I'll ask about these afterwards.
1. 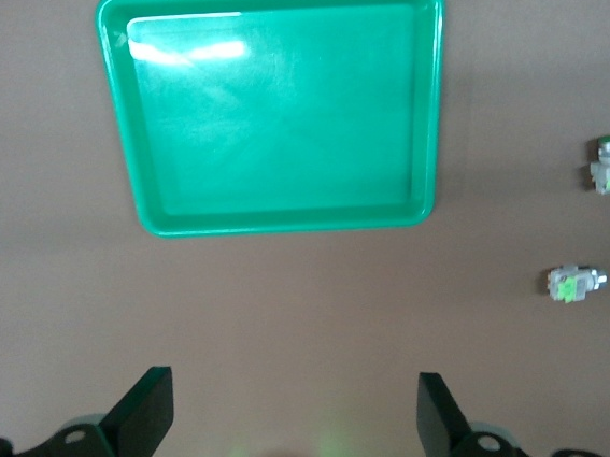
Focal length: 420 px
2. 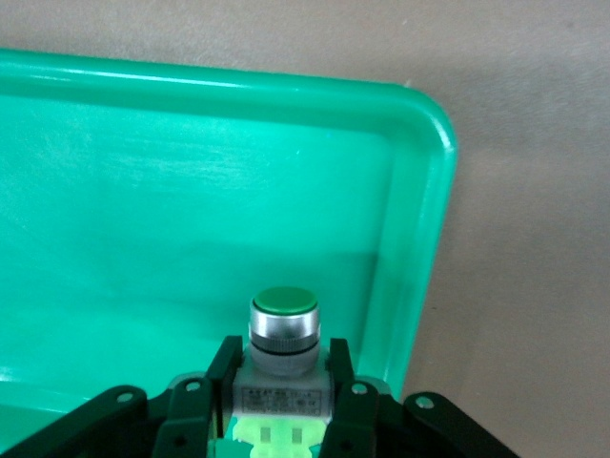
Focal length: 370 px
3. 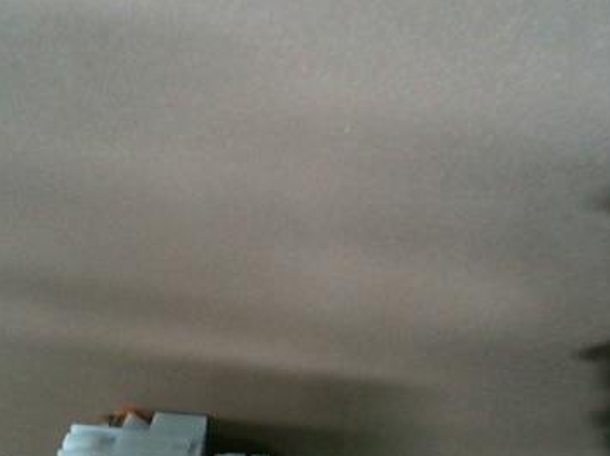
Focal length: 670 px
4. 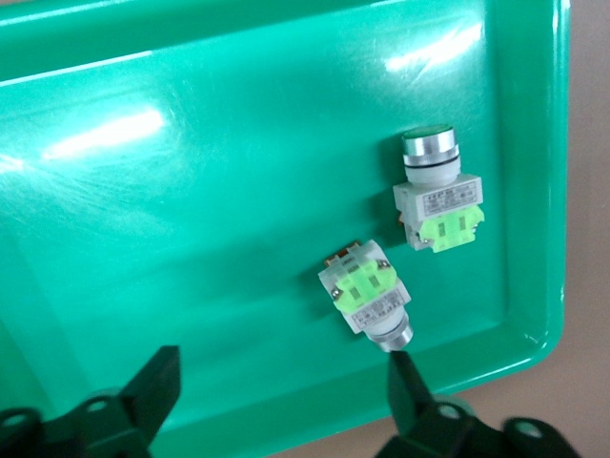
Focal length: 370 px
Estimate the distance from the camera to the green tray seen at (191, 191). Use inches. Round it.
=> ~8 inches.
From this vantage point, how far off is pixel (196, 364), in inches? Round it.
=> ~9 inches.
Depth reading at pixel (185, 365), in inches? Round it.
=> ~9 inches.
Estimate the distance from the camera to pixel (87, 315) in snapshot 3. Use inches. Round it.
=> ~7 inches.
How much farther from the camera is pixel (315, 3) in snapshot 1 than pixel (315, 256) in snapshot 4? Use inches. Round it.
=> 8 inches.
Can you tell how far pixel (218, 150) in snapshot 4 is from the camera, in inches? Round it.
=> ~7 inches.
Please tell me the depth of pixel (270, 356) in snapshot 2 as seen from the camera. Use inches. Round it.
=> ~5 inches.
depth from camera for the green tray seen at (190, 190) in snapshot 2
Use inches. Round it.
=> ~7 inches.
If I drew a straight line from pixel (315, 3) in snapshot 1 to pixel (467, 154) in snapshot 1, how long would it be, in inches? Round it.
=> ~9 inches.
